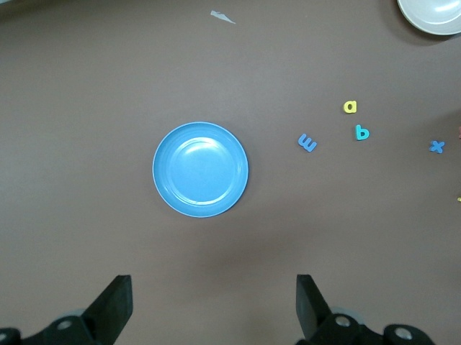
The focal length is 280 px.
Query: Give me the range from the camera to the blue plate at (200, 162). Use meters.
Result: 0.590 m
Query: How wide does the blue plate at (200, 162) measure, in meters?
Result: 0.198 m
